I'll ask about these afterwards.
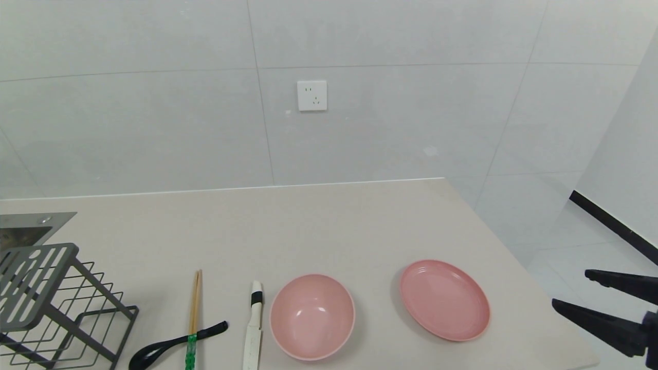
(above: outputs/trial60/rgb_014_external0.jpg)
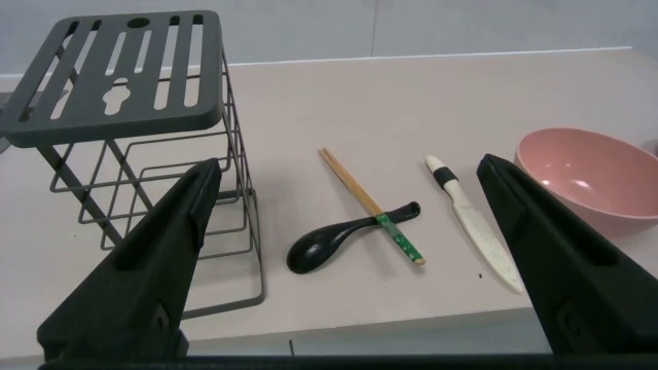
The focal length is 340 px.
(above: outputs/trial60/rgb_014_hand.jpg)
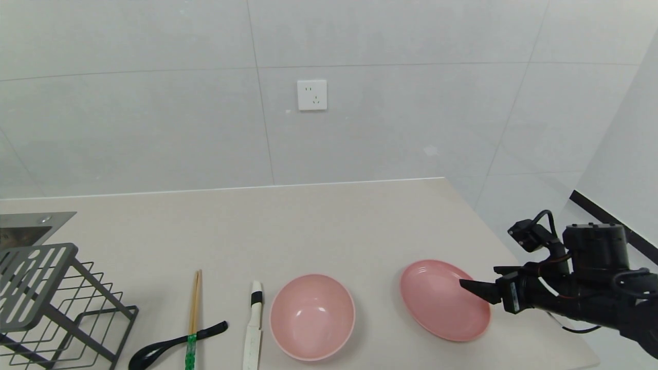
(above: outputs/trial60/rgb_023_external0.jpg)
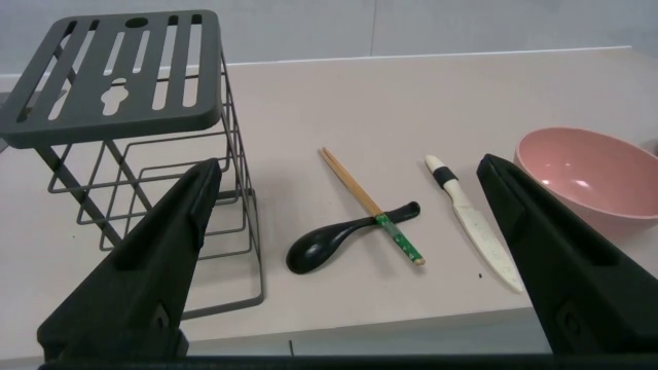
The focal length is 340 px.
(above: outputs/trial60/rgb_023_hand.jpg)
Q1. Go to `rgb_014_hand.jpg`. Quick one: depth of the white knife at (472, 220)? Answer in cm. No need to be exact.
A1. 37 centimetres

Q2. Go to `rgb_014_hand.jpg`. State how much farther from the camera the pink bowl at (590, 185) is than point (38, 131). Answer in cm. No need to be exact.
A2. 22 centimetres

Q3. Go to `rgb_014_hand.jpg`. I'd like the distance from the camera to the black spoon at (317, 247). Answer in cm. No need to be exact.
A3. 33 centimetres

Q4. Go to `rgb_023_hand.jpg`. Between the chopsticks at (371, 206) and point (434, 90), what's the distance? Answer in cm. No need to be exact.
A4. 36 centimetres

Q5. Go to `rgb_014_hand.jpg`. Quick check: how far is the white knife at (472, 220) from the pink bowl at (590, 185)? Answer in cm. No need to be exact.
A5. 16 centimetres

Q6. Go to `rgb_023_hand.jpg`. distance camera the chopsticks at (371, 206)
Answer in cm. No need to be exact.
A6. 37 centimetres

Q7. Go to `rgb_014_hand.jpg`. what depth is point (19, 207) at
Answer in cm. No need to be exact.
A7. 40 centimetres

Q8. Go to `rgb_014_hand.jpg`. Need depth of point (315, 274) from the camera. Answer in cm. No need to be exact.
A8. 33 centimetres

